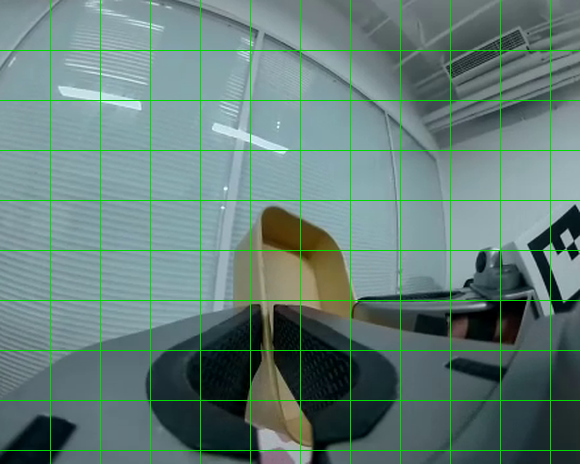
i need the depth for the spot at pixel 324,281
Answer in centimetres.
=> 17.8
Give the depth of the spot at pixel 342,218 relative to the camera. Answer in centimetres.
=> 92.4
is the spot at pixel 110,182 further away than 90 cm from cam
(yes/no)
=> no
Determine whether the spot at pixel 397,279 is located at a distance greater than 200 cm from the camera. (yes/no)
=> no
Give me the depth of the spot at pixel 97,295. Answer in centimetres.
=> 39.3
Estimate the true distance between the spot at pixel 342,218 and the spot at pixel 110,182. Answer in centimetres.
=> 91.2
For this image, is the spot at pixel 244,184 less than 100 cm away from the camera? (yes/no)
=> yes
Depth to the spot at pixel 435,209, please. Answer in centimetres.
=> 163.5
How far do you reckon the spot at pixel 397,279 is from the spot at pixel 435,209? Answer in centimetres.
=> 95.7
